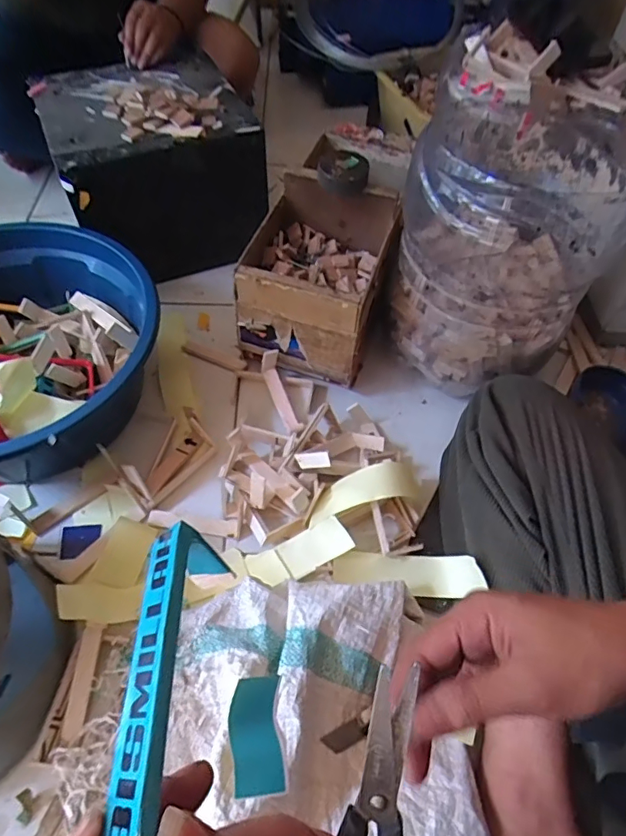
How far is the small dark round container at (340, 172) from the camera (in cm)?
63.0
